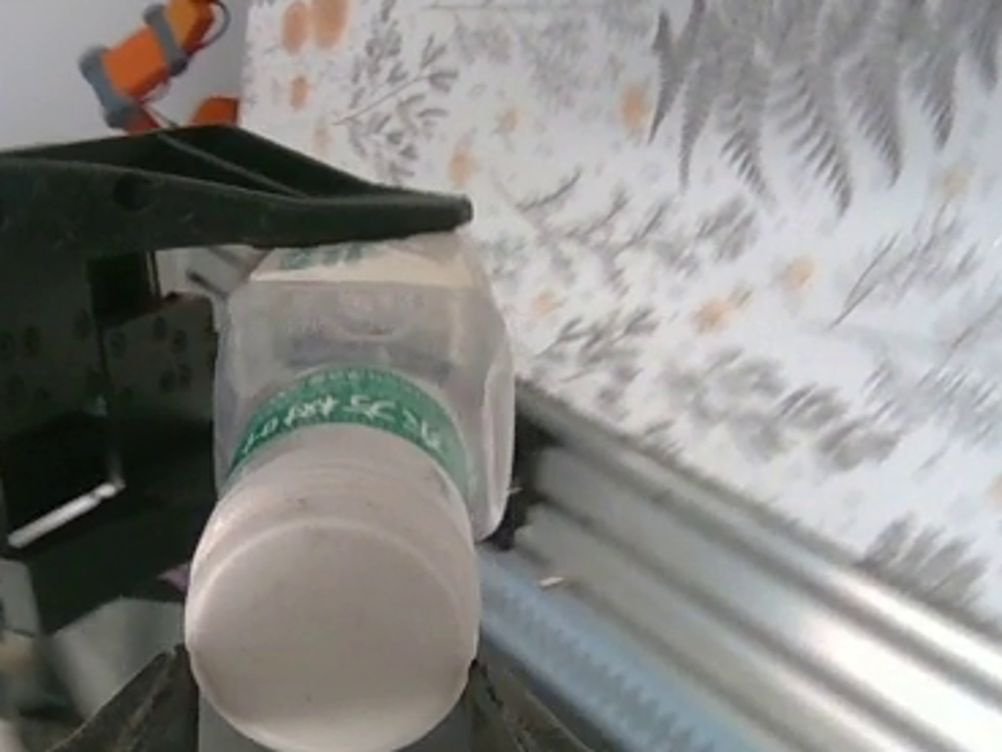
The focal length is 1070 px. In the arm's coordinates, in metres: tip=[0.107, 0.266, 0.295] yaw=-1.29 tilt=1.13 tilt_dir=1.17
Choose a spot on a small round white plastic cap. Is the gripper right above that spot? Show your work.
Small round white plastic cap: at (328, 638)
Spot straight below the gripper: (333, 675)
Gap right in the image ≈ 0.007 m
Gap up in the image ≈ 0.008 m
Image right, in the arm's axes = (cos(yaw), sin(yaw)) = (cos(-1.29), sin(-1.29)) = (0.277, -0.961)
Image up, in the arm's axes = (-sin(yaw), cos(yaw)) = (0.961, 0.277)
Move = gap right × image right + gap up × image up = 0.007 × (0.277, -0.961) + 0.008 × (0.961, 0.277) = (0.010, -0.005) m
New position = tip + move = (0.107, 0.266) + (0.010, -0.005) = (0.117, 0.261) m
Length of the move = √(0.010² + (-0.005)²) = 0.011 m
Lined up (within 0.02 m)? 0.011 < 0.02, so yes
